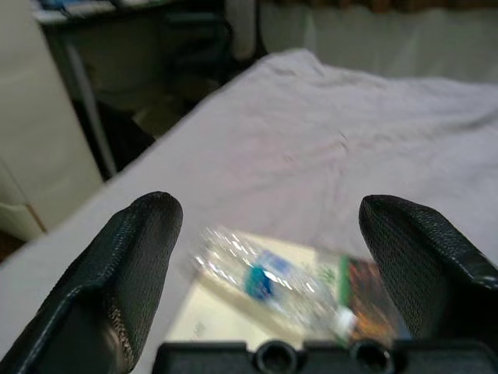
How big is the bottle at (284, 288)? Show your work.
Physical size: about 21.4 cm
Opposite edges: (203, 243), (352, 327)
Size in pixels = sqrt((352 - 203)^2 + (327 - 243)^2) = 171 px
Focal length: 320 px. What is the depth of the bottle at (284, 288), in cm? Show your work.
Distance from the camera = focal length * physical size / size in pixels = 320 * 21.4 / 171 = 40.0 cm
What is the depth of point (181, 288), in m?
0.385
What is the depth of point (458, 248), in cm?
6.6
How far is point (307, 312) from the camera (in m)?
0.353
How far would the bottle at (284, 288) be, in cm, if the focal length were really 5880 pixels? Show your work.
Distance from the camera = focal length * physical size / size in pixels = 5880 * 21.4 / 171 = 735.9 cm
